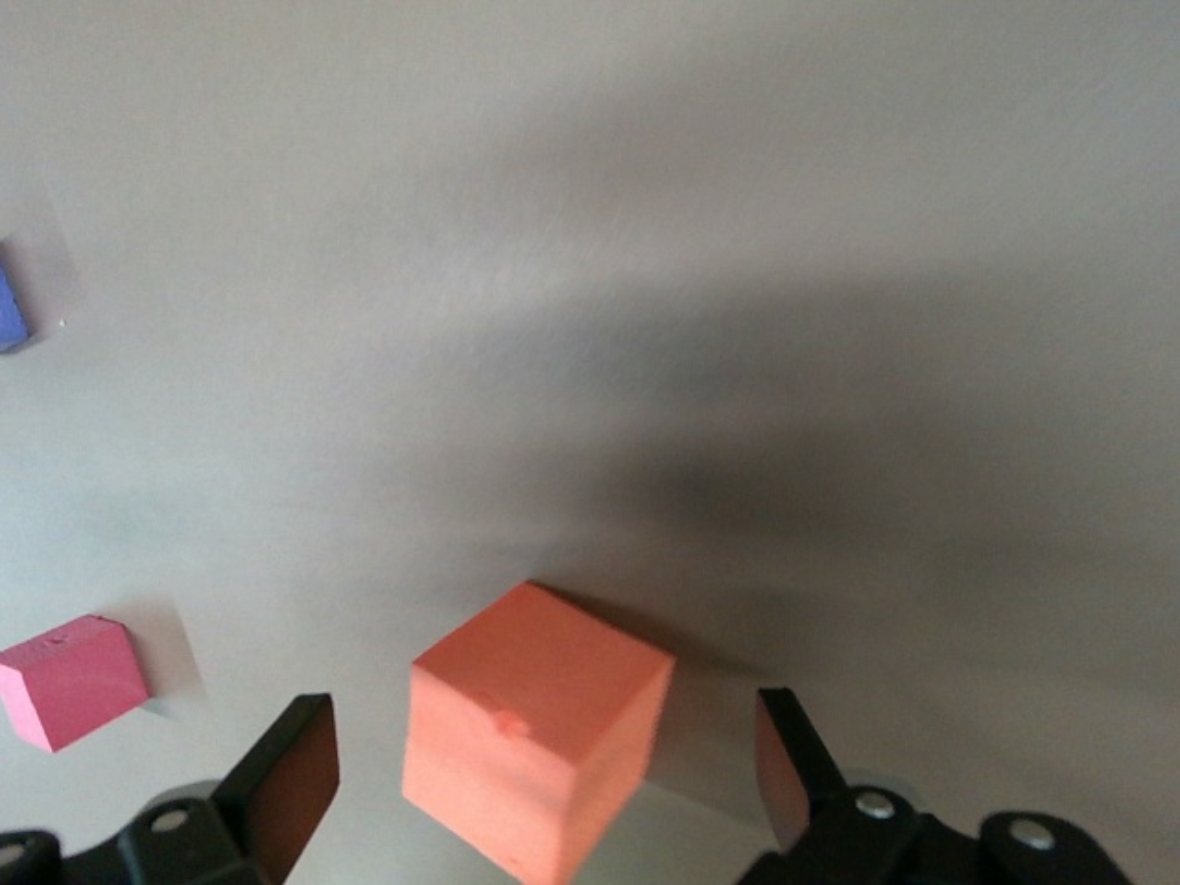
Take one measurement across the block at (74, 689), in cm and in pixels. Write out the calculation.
Actual span ≈ 7.4 cm
Edges: (49, 630), (92, 730)
Span in pixels = √((92 − 49)² + (730 − 630)²) = 109 px
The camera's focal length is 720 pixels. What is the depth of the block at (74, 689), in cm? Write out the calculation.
Distance from the camera = focal length × actual span ÷ span in pixels = 720 × 7.4 ÷ 109 = 48.9 cm
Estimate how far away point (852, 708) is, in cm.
21.3
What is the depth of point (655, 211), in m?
0.20
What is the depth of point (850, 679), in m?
0.21
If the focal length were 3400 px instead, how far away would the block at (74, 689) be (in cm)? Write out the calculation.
Distance from the camera = focal length × actual span ÷ span in pixels = 3400 × 7.4 ÷ 109 = 230.8 cm
